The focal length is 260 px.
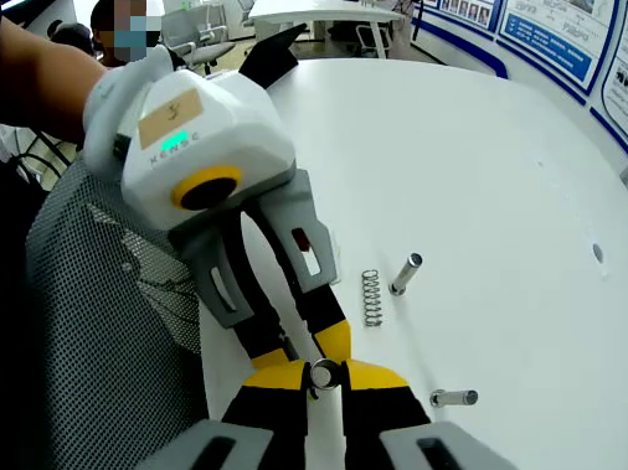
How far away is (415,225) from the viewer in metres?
0.280

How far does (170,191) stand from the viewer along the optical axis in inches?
3.09

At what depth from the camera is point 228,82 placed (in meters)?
0.091

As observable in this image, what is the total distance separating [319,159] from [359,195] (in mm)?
81

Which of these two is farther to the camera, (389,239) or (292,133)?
(292,133)

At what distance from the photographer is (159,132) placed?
0.071 metres

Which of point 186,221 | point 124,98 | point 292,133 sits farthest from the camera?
point 292,133

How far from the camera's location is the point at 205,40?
91.15 inches

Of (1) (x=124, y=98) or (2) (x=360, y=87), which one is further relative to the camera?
(2) (x=360, y=87)

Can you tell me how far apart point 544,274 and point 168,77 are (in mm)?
398

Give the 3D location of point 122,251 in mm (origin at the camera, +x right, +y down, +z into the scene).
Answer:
(-178, 14, 195)

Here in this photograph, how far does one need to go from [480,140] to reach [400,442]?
1.612 ft

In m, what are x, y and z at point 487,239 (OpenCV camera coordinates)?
(0.208, 0.005, 0.267)

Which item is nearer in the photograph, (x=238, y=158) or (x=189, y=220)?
(x=238, y=158)

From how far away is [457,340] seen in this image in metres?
0.205

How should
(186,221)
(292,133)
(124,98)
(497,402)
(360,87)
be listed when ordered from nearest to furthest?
(124,98) < (186,221) < (497,402) < (292,133) < (360,87)

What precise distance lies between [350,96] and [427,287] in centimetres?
38.9

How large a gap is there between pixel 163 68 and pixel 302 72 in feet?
1.809

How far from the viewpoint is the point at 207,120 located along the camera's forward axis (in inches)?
2.83

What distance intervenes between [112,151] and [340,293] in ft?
0.691

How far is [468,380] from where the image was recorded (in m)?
0.182

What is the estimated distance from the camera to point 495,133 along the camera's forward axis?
40.5cm

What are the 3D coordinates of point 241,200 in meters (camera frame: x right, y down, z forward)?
(-0.037, -0.018, 0.129)
